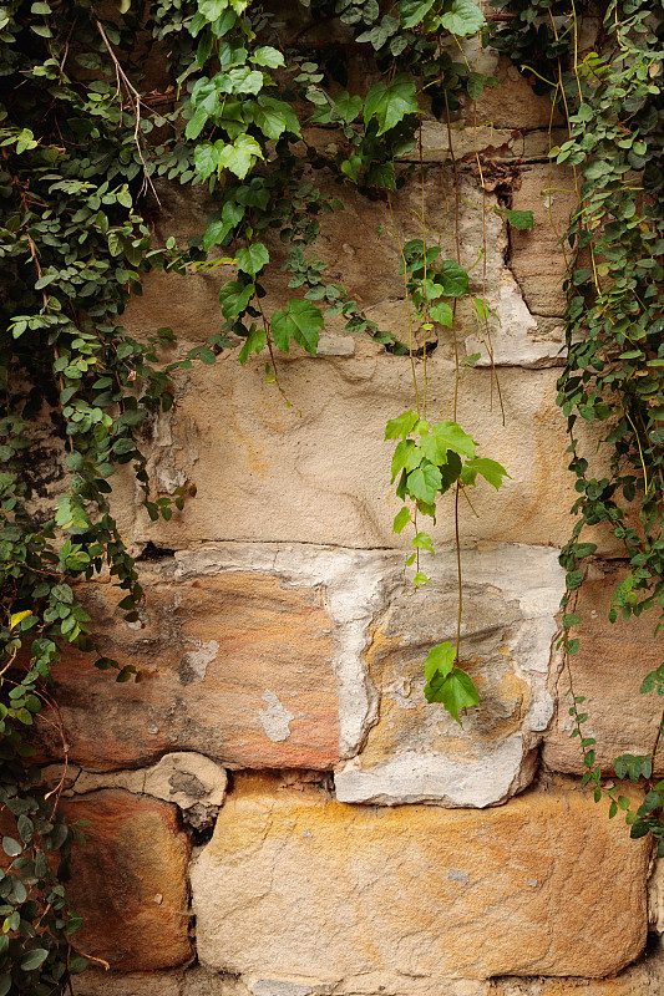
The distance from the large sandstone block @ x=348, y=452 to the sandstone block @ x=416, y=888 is 0.6 m.
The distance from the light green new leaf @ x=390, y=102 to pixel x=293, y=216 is 0.2 m.
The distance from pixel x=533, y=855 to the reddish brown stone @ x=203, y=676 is 0.5 m.
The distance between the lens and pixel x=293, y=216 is 1.3 m.
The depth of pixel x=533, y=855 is 1.3 m.
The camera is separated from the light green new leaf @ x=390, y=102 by 1.2 m.
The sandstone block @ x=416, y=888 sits 1.4 m from the camera.
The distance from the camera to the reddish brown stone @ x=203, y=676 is 1.4 m.
